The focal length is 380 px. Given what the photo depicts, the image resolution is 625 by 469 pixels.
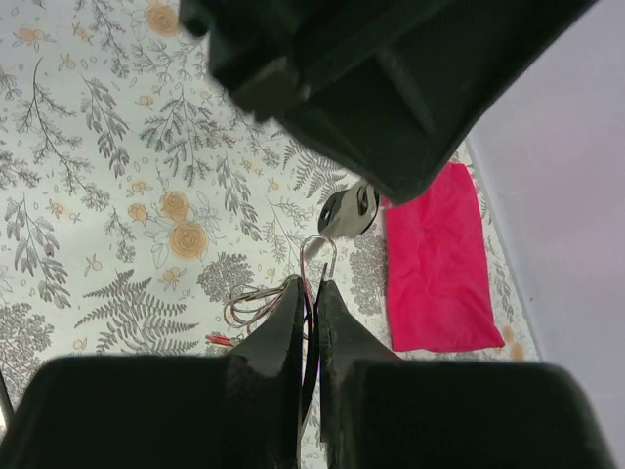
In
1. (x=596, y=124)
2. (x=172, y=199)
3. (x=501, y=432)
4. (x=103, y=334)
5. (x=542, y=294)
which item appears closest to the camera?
(x=501, y=432)

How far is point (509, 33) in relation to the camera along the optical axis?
8.1 cm

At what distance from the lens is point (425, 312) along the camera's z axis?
0.540m

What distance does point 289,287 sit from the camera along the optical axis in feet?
0.438

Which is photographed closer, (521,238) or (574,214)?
(574,214)

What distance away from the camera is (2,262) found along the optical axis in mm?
329

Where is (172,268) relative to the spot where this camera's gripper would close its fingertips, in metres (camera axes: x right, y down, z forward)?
(-0.149, 0.012, 0.249)

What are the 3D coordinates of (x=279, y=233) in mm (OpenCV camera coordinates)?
(-44, -7, 469)

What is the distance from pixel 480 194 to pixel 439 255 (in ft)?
0.617

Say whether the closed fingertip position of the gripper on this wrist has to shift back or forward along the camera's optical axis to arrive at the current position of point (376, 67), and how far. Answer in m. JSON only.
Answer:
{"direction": "back", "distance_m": 0.068}

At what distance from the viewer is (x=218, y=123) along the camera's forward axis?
45.4 cm

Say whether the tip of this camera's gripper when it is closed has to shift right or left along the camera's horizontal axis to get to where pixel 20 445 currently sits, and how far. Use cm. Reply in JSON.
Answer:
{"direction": "left", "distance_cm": 2.3}

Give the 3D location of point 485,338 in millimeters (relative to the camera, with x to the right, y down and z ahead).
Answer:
(264, 155, 590)

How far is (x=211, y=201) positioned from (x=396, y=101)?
369 millimetres

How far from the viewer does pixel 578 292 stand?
24.77 inches

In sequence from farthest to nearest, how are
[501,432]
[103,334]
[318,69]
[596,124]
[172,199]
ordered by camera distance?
[596,124] → [172,199] → [103,334] → [318,69] → [501,432]

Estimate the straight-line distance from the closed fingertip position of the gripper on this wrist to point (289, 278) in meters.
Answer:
0.310

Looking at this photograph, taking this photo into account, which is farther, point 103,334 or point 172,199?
point 172,199

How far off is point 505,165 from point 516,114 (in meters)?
0.087

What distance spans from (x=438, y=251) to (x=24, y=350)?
0.508 metres

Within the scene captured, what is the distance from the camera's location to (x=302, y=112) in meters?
0.082

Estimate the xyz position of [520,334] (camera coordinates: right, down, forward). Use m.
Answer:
(0.362, 0.169, 0.669)

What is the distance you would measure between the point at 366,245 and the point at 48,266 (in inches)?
14.41

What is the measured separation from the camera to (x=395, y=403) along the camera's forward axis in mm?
32

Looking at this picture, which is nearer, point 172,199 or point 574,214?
point 172,199

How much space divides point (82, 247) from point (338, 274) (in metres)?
0.290

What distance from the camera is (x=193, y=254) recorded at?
0.412 meters
